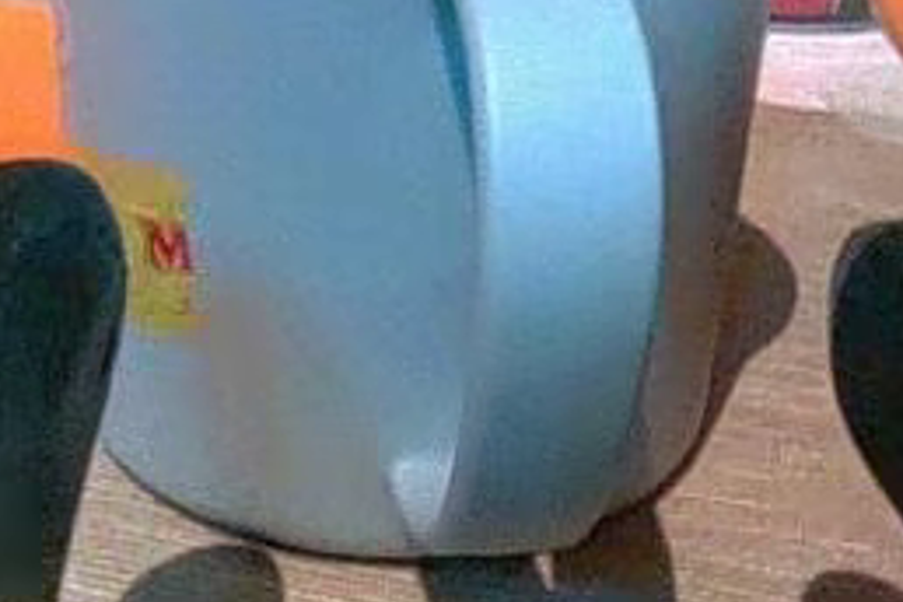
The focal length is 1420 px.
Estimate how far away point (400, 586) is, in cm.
13.9
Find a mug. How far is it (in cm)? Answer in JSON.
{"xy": [414, 113], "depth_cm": 11.8}
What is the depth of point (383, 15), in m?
0.12
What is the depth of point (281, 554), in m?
0.14
